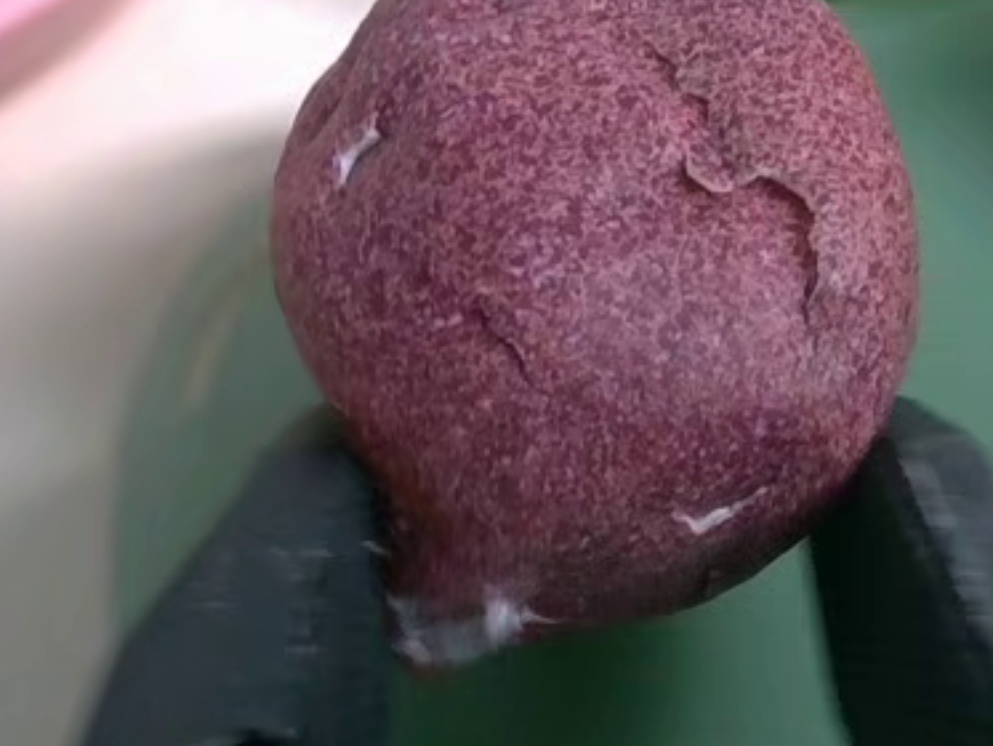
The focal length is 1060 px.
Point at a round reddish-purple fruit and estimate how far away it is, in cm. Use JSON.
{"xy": [595, 235], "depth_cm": 7.0}
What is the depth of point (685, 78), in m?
0.075
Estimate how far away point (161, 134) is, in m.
0.144
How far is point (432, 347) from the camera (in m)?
0.071
